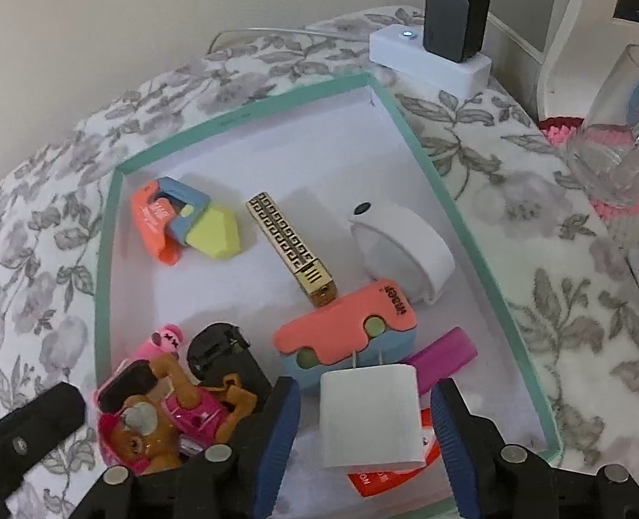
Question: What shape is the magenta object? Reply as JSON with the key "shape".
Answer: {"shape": "cylinder"}

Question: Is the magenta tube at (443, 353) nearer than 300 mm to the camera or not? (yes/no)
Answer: yes

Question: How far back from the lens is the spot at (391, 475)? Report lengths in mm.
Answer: roughly 137 mm

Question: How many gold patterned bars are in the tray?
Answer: Just one

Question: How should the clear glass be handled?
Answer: Grip it gently and keep it steady, since it could break.

